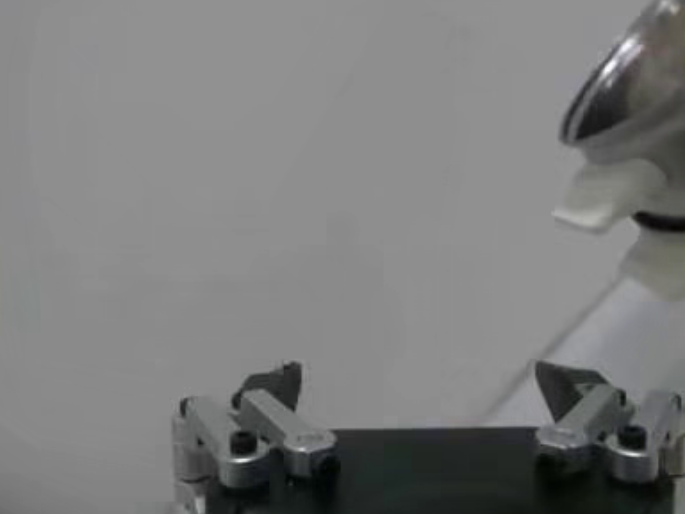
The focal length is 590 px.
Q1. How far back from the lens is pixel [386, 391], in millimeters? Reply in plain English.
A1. Estimated at 706 millimeters.

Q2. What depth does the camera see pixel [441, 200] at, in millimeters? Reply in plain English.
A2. I'd say 660 millimeters.

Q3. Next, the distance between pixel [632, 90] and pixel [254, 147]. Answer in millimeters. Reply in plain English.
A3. Looks like 405 millimeters.

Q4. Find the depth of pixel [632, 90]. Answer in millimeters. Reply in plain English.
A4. Somewhere near 401 millimeters.

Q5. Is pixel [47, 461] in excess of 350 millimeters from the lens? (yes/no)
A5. Yes

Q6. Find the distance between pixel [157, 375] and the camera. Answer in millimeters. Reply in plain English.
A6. Maybe 727 millimeters.

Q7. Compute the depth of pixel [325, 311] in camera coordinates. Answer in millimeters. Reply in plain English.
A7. I'd estimate 695 millimeters.

